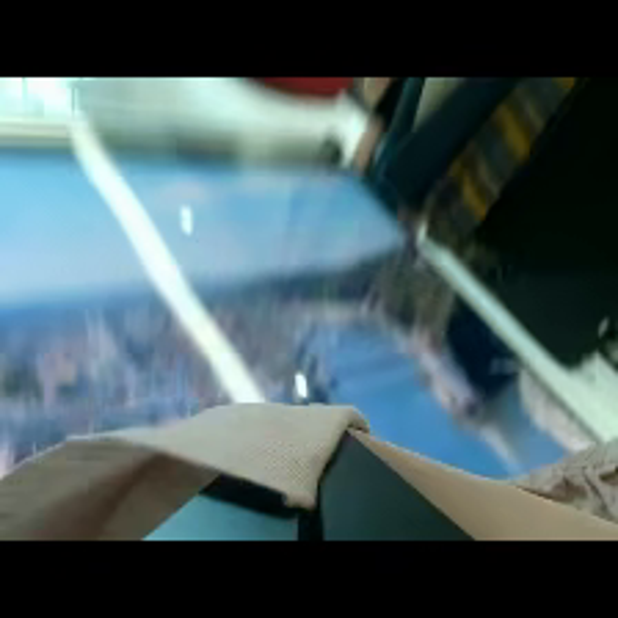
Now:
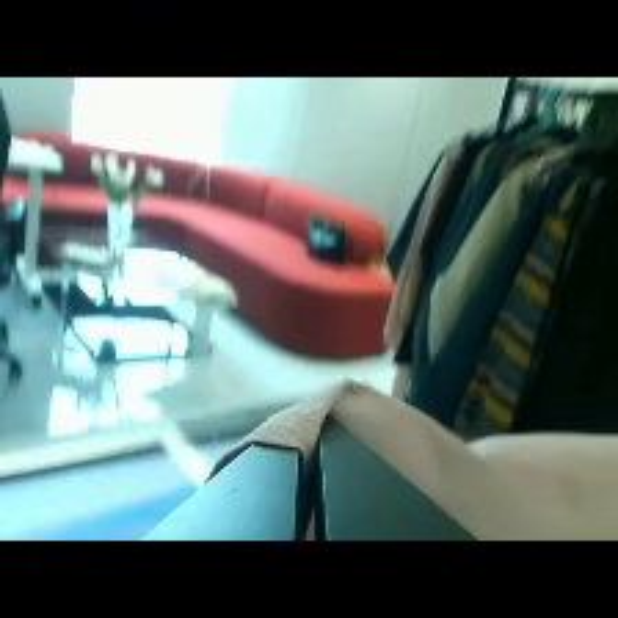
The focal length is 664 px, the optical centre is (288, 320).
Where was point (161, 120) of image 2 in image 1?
out of view
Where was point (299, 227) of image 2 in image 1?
out of view
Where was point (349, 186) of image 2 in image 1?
out of view
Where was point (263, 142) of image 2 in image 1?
out of view
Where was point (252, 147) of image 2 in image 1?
out of view
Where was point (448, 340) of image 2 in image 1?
[439, 118]
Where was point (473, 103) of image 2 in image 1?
out of view
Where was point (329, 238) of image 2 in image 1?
out of view
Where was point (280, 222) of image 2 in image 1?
out of view
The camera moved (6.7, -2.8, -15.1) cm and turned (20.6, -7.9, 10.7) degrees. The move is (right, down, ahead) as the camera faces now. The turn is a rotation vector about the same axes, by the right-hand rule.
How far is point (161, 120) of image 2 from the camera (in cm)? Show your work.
Same point in image 1: out of view, so can't triangulate
Depth ≈ 334.5 cm
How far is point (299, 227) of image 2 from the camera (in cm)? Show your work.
Same point in image 1: out of view, so can't triangulate
Depth ≈ 328.4 cm
